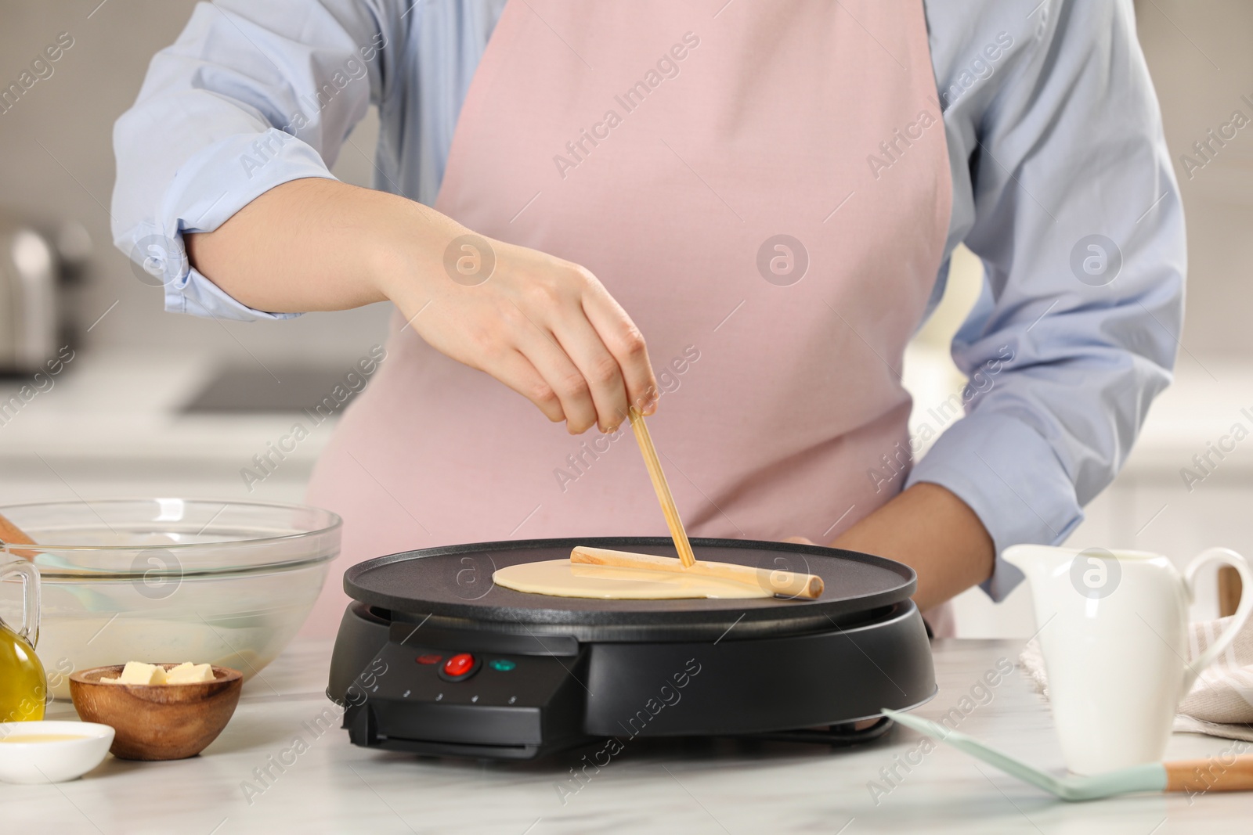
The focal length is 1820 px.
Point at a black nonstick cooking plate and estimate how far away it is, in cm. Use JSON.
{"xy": [589, 617], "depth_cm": 88.5}
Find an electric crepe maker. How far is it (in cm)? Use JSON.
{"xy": [618, 653], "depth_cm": 88.4}
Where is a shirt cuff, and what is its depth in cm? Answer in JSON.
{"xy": [216, 206], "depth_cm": 116.0}
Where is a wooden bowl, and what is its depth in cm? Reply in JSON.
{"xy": [157, 711], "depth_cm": 90.1}
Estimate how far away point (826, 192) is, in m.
1.32
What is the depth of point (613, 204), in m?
1.31
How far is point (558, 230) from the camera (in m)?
1.33
